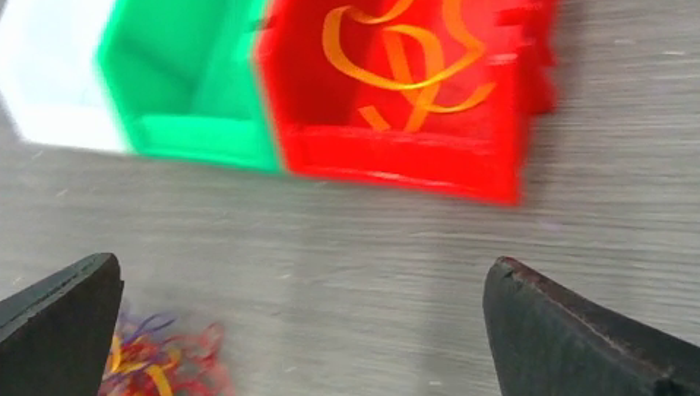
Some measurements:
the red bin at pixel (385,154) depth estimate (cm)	28.6
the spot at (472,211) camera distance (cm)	30.1
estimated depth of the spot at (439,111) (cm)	32.0
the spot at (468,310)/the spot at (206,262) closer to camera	spot at (468,310)
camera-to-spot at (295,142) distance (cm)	30.8
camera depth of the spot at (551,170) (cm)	29.0
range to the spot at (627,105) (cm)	28.3
